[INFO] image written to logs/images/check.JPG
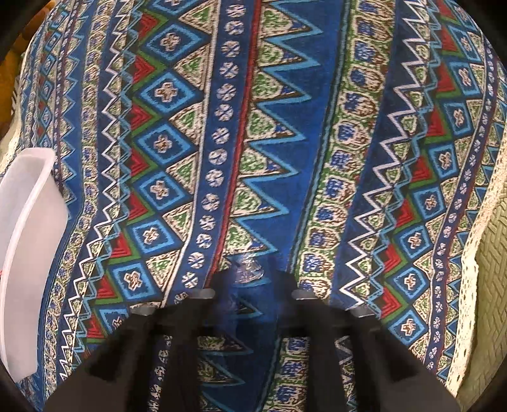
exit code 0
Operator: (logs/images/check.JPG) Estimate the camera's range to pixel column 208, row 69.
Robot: It's 3.6 inches away.
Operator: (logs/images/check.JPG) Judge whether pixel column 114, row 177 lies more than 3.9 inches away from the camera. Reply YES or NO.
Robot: YES
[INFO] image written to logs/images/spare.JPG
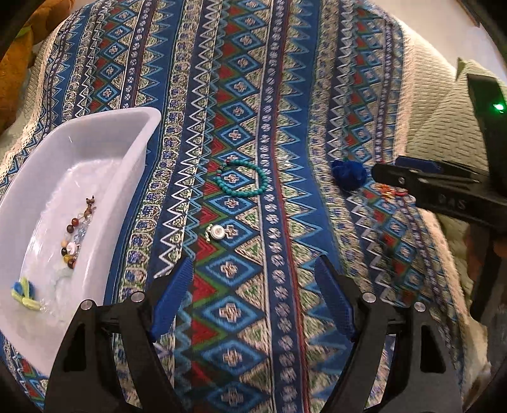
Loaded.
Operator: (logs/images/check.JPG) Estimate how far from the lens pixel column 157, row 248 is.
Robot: The depth is 4.9 inches.
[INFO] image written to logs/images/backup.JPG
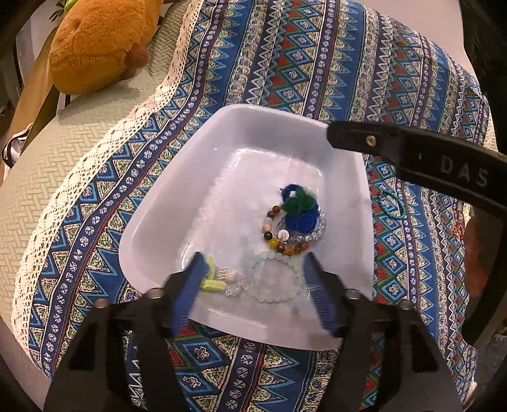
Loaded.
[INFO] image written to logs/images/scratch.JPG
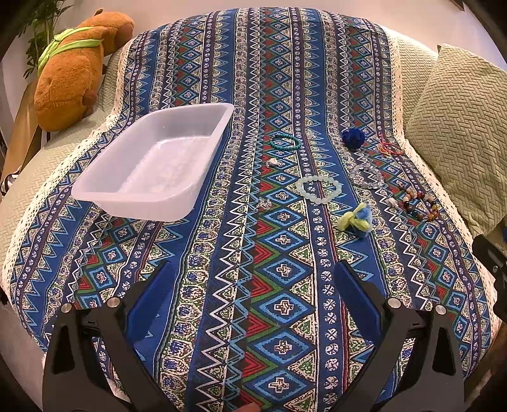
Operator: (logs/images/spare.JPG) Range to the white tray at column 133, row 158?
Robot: The camera is 5.3 inches from the white tray at column 133, row 158.
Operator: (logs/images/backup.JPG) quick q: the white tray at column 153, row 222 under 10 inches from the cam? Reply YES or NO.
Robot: YES
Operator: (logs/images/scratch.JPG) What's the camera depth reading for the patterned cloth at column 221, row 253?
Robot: Approximately 7.7 inches.
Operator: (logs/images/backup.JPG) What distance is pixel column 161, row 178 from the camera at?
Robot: Depth: 6.8 inches.
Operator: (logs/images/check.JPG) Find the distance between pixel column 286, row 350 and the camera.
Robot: Its depth is about 3.7 inches.
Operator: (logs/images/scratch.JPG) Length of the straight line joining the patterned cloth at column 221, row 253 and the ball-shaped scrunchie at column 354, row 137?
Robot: Straight line: 11.9 inches.
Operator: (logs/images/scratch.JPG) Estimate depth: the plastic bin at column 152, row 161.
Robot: Roughly 13.3 inches from the viewpoint.
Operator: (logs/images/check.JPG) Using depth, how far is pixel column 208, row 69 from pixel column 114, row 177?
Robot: 4.5 inches
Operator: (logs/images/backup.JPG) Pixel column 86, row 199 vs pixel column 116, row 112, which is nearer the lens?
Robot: The closer one is pixel column 86, row 199.
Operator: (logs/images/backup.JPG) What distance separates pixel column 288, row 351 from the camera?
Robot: Roughly 5.9 inches from the viewpoint.
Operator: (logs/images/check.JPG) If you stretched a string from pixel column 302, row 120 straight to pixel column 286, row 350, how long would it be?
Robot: Close to 5.4 inches.
